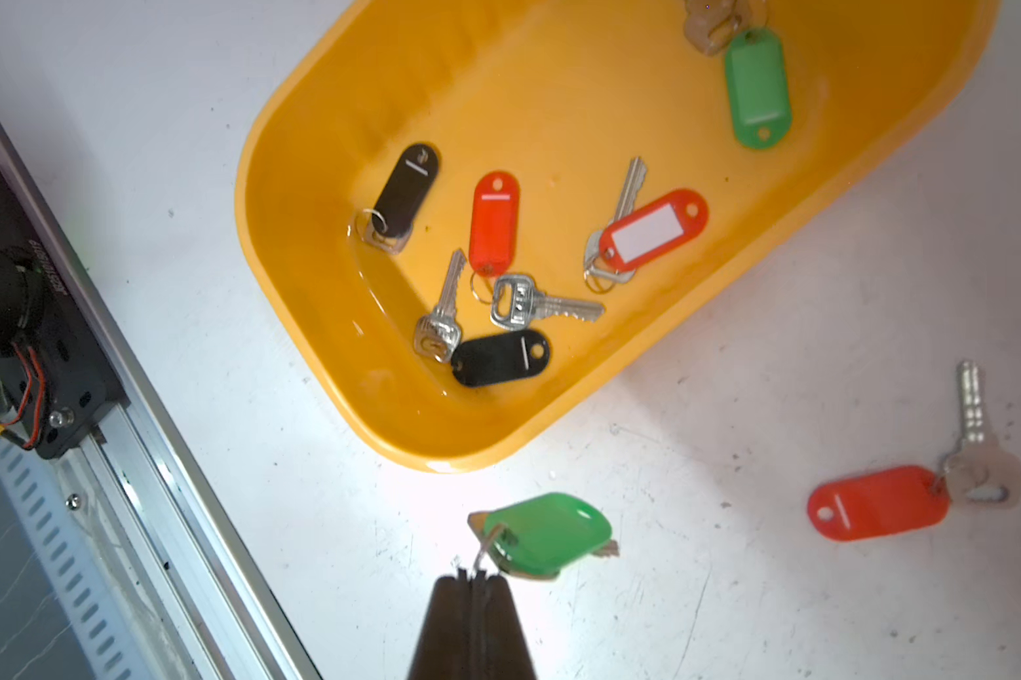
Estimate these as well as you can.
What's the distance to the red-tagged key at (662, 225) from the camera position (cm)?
The depth is 19.8 centimeters.
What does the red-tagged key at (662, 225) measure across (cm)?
roughly 2.2 centimeters
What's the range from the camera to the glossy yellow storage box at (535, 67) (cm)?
It's roughly 22.0 centimeters from the lens.
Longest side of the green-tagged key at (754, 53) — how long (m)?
Best guess, 0.050 meters.
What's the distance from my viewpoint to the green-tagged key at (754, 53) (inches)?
Close to 7.5 inches.
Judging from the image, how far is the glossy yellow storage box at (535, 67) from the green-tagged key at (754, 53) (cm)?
Looks like 9.7 centimeters.
